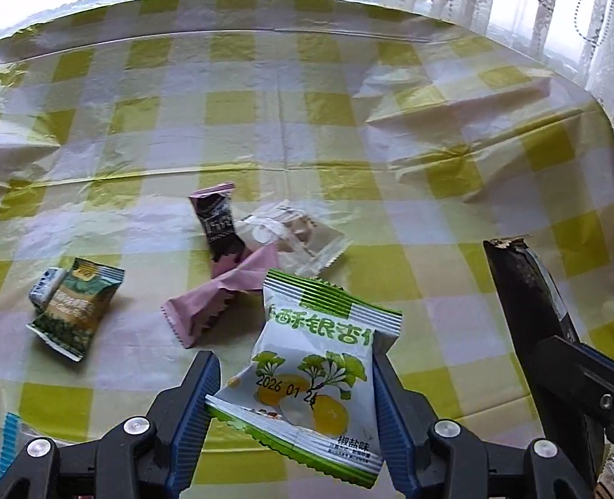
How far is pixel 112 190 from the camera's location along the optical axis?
293 mm

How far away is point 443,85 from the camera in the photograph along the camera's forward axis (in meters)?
0.373

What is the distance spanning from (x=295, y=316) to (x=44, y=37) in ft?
1.876

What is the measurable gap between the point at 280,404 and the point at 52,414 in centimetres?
16.2

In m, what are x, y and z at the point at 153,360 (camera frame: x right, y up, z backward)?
(-0.093, -0.067, -0.191)

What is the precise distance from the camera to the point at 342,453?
0.090m

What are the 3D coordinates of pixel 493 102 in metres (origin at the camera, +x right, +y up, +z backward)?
(0.208, 0.165, -0.325)

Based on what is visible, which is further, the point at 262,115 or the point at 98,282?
the point at 262,115

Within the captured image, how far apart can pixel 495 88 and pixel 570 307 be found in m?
0.249

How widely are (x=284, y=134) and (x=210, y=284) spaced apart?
0.703 feet

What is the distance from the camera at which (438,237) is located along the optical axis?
0.973ft

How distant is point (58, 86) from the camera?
0.339 m

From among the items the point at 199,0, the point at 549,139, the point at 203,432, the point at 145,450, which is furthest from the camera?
the point at 199,0

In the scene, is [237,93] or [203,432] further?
[237,93]

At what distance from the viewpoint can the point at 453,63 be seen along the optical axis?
0.394 metres

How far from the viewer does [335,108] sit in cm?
38.7

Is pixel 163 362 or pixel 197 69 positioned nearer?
pixel 163 362

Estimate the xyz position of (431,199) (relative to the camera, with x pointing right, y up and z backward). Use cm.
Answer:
(12.2, 5.0, -32.8)

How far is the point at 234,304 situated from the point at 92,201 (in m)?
0.182

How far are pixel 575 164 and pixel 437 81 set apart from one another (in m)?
0.198

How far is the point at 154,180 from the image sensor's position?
30.6 centimetres

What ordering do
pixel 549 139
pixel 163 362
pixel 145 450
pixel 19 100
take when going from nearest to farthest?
1. pixel 145 450
2. pixel 163 362
3. pixel 549 139
4. pixel 19 100

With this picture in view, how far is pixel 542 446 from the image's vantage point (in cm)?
6.3
